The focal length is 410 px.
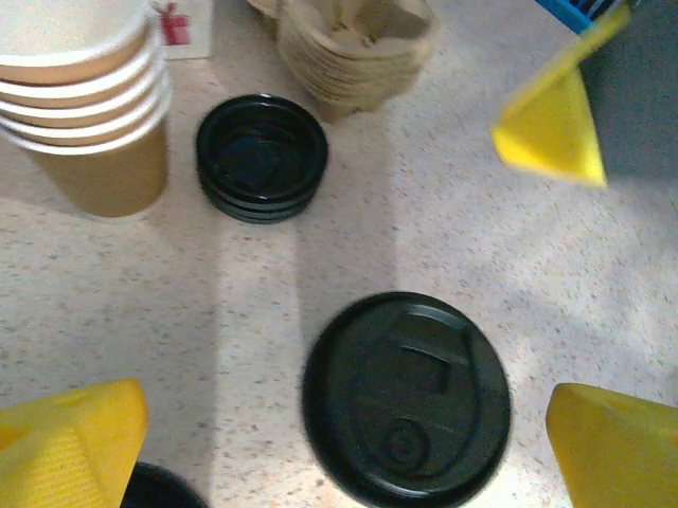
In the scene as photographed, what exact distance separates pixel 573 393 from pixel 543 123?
0.081m

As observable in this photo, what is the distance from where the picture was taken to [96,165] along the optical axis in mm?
210

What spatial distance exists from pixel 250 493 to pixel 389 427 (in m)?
0.117

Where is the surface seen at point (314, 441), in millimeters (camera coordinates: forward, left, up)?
(154, 9, -71)

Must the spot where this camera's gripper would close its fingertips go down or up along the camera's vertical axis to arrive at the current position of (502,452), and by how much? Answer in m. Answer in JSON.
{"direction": "down", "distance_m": 0.044}

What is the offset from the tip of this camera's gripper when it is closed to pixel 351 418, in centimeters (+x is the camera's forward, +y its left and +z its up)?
(6.0, -0.3, -2.7)

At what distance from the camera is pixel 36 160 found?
0.679 ft

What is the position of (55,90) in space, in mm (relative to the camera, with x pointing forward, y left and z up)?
(164, 114, 65)

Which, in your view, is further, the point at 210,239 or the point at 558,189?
the point at 558,189

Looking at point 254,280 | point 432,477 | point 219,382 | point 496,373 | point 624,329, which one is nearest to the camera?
point 432,477

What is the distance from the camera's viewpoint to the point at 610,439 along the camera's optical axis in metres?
0.073

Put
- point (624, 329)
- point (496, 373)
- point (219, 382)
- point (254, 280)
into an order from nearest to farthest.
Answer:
point (496, 373) → point (219, 382) → point (254, 280) → point (624, 329)

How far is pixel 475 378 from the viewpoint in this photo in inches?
6.62

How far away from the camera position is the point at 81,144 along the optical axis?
193 mm

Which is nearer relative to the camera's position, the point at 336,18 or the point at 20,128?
the point at 20,128

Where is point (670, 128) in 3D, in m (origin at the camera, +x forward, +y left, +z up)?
(0.105, -0.085, 0.032)

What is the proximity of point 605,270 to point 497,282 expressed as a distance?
4.12 inches

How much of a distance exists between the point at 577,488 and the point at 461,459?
76 mm

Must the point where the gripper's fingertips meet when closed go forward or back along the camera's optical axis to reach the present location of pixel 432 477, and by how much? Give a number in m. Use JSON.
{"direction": "forward", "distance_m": 0.056}

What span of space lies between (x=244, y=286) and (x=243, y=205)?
5.4cm

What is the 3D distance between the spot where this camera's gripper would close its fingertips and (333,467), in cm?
7.2

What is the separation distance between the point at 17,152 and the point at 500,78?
438 millimetres

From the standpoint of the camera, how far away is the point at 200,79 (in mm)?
350

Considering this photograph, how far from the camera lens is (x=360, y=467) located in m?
0.146

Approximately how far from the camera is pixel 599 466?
7.6 cm

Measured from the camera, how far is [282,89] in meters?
0.364

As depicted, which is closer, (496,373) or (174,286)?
(496,373)
